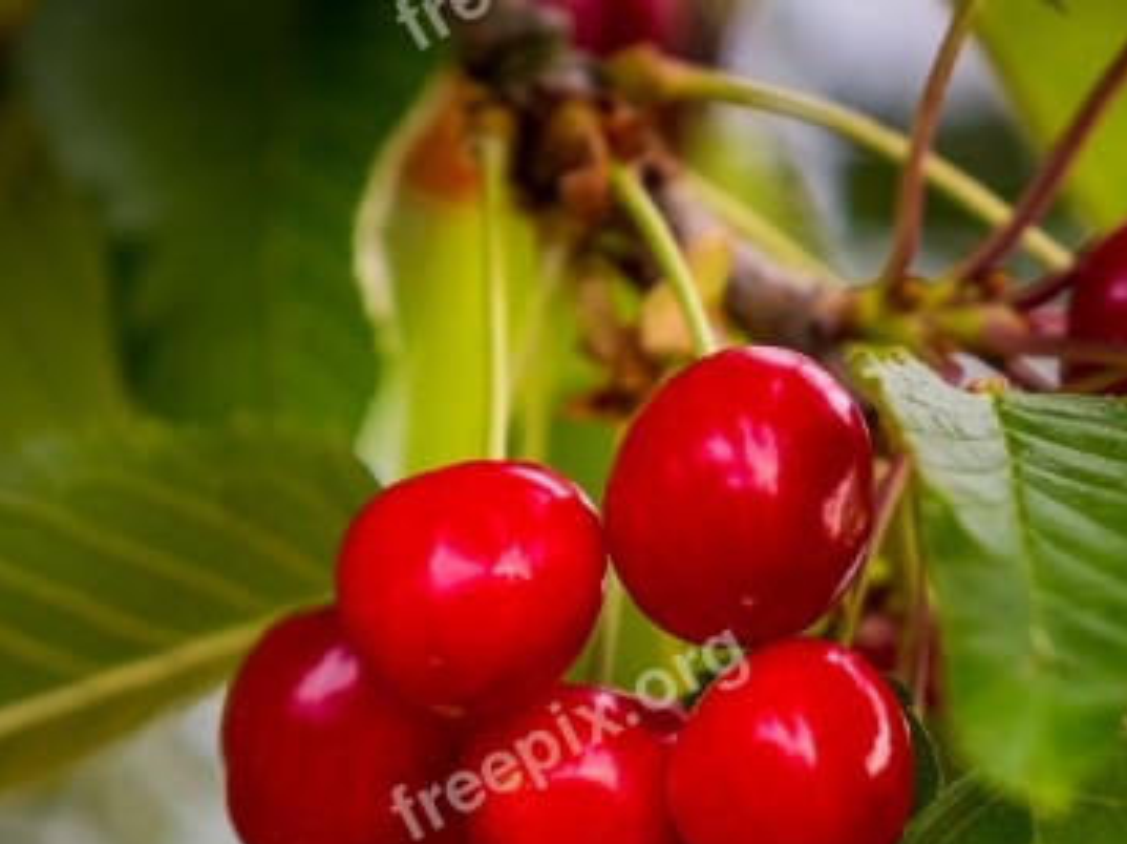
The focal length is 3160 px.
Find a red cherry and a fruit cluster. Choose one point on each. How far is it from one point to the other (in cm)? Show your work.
Red cherry: at (741, 499), depth ≈ 20.4 cm
Fruit cluster: at (571, 754), depth ≈ 21.5 cm
Gap across the image ≈ 2.0 cm
Depth gap = 21.5 - 20.4 = 1.1 cm
Distance = √(gap across the image² + depth gap²) = √(2.0² + 1.1²) = 2.3 cm
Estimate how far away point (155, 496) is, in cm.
25.7
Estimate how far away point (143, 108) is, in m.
0.31
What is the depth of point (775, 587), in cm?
21.0
